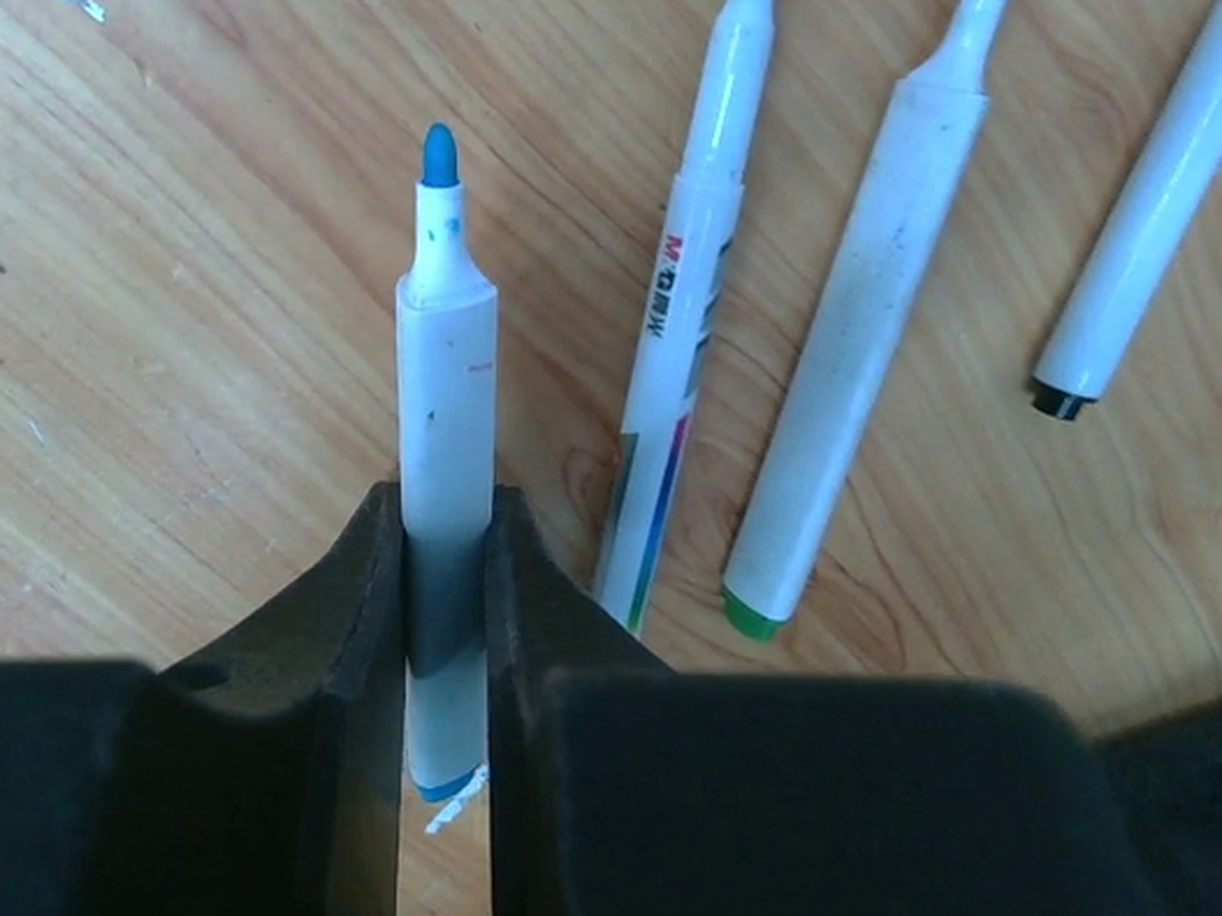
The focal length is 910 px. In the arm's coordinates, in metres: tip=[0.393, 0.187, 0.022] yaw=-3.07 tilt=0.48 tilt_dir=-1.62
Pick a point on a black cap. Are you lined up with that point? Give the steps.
Black cap: pixel (1051, 402)
Where the gripper would land: (452, 509)
Gap right in the picture ≈ 0.096 m
Gap up in the picture ≈ 0.019 m
Picture right, in the arm's axes = (cos(yaw), sin(yaw)) = (cos(-3.07), sin(-3.07)) = (-0.997, -0.072)
Picture up, in the arm's axes = (-sin(yaw), cos(yaw)) = (0.072, -0.997)
Move = gap right * picture right + gap up * picture up = 0.096 * (-0.997, -0.072) + 0.019 * (0.072, -0.997) = (-0.094, -0.026) m
Goal = tip + move = (0.393, 0.187) + (-0.094, -0.026) = (0.299, 0.161) m
Length of the move = sqrt((-0.094)^2 + (-0.026)^2) = 0.098 m
Lined up (within 0.02 m)? 0.098 >= 0.02, so no
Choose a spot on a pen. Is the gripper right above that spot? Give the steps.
Pen: pixel (933, 117)
Where the gripper would land: (452, 509)
Gap right in the picture ≈ 0.067 m
Gap up in the picture ≈ 0.063 m
Picture right, in the arm's axes = (cos(yaw), sin(yaw)) = (cos(-3.07), sin(-3.07)) = (-0.997, -0.072)
Picture up, in the arm's axes = (-sin(yaw), cos(yaw)) = (0.072, -0.997)
Move = gap right * picture right + gap up * picture up = 0.067 * (-0.997, -0.072) + 0.063 * (0.072, -0.997) = (-0.062, -0.068) m
Goal = tip + move = (0.393, 0.187) + (-0.062, -0.068) = (0.331, 0.119) m
Length of the move = sqrt((-0.062)^2 + (-0.068)^2) = 0.092 m
Lined up (within 0.02 m)? 0.092 >= 0.02, so no
